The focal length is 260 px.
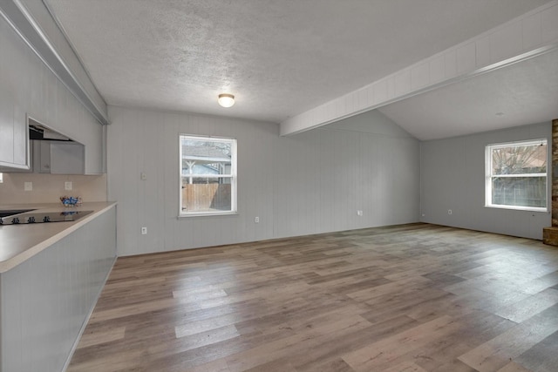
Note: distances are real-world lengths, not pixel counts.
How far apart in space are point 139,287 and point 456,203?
7657 millimetres

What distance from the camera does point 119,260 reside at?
13.7ft

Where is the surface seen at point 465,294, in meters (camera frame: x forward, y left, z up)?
(2.94, -2.09, -1.22)

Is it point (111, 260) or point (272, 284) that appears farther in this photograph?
point (111, 260)

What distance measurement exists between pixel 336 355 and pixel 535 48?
2.77 metres

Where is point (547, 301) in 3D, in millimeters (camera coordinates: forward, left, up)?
(2750, -2823, -1221)

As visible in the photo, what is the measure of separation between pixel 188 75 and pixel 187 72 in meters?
0.07

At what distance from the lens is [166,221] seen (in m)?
4.72

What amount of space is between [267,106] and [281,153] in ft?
4.82

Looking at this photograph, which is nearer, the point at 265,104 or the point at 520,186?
the point at 265,104

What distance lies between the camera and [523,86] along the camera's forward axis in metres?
4.49

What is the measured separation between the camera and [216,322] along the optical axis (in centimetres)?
237

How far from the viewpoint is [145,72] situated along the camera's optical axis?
10.1ft

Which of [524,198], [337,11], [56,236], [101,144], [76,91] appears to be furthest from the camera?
[524,198]

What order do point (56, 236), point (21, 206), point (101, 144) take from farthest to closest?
1. point (101, 144)
2. point (21, 206)
3. point (56, 236)

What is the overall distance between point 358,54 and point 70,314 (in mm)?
3347

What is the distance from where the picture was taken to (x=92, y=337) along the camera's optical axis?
84.1 inches

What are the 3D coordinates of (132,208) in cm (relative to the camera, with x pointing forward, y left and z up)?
(449, 253, -39)

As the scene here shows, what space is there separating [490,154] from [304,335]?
22.8 ft

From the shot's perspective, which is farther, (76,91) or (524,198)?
(524,198)

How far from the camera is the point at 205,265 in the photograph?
3.94 m

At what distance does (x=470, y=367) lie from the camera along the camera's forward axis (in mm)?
1802

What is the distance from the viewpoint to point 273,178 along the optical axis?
18.6 ft
